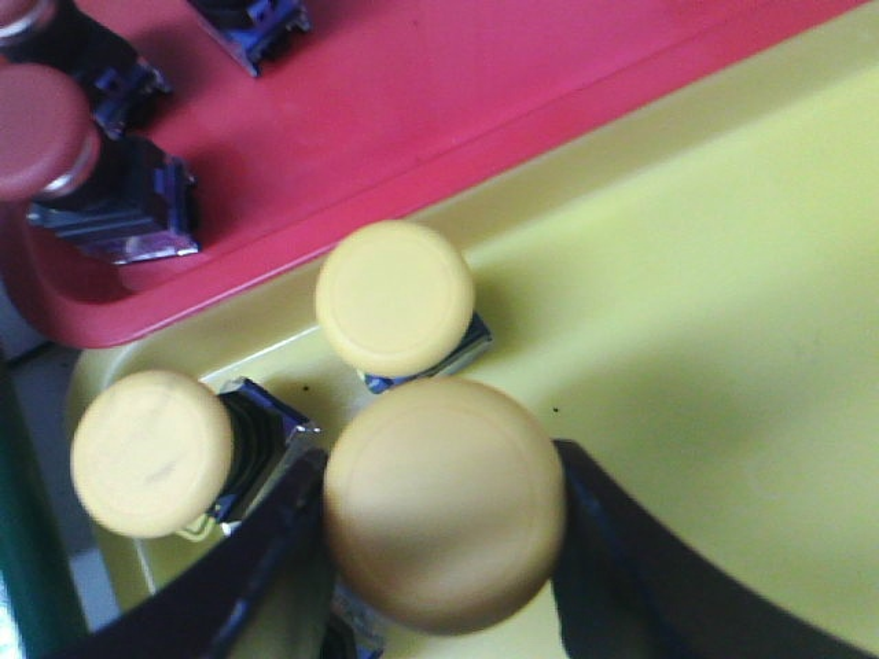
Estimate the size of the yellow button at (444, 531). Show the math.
True size ≈ 3.6 cm
Edge pixels: (444, 378), (444, 633)
Size in pixels = 633 - 378 = 255 px
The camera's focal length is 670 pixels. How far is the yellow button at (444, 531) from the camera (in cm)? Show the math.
Distance = focal length * true size / size in pixels = 670 * 3.6 / 255 = 9.5 cm
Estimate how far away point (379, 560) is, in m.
0.096
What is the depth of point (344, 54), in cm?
26.0
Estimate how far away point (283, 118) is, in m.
0.256
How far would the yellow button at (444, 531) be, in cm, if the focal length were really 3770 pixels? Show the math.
Distance = focal length * true size / size in pixels = 3770 * 3.6 / 255 = 53.2 cm
